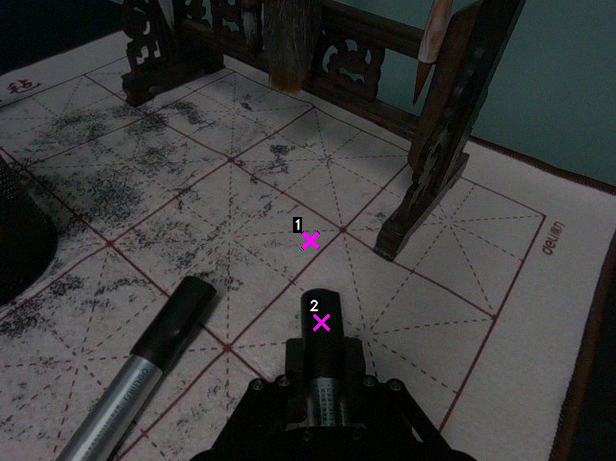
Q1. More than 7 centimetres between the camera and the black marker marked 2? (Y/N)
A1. Y

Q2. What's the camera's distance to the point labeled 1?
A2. 22.9 centimetres

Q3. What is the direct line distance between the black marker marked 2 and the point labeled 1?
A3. 7.3 centimetres

